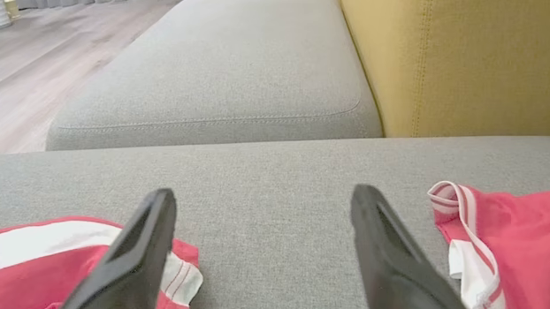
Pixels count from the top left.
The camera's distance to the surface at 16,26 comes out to 325.2 cm.
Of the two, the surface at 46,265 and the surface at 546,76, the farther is the surface at 546,76.
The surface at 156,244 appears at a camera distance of 8.8 cm.
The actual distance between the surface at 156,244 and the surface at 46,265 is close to 18.2 cm.
